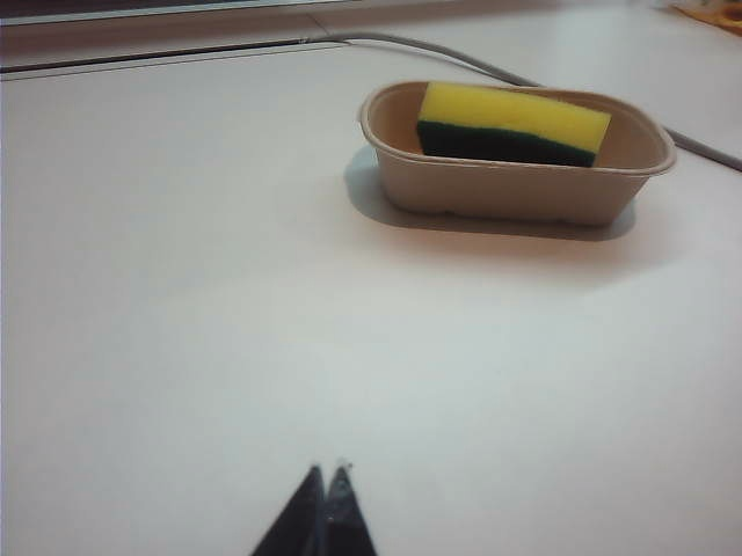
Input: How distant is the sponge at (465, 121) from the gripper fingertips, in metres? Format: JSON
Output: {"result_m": 0.260}
